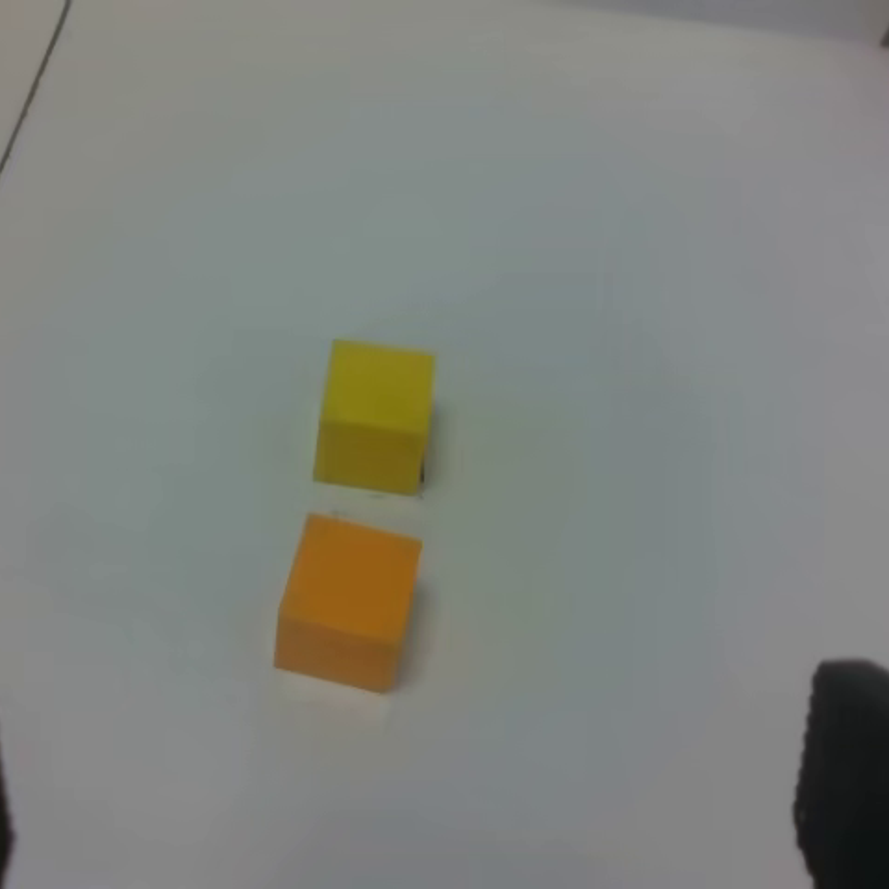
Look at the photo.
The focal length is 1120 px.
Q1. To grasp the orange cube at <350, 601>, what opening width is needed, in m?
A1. Best guess: 0.041 metres.

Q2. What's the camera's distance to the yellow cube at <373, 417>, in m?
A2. About 0.410 metres from the camera.

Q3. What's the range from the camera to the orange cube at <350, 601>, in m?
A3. It's 0.366 metres away.

